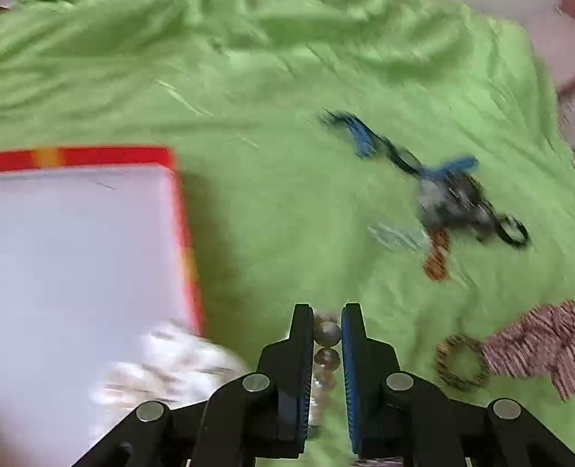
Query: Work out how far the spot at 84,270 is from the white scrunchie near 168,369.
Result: 11.5 centimetres
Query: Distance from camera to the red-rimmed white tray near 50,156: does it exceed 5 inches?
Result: yep
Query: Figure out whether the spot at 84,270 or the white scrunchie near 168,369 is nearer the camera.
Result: the white scrunchie near 168,369
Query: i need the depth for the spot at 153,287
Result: 24.0 centimetres
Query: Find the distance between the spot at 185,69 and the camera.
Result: 43.1 centimetres
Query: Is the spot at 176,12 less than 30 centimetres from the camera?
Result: nope
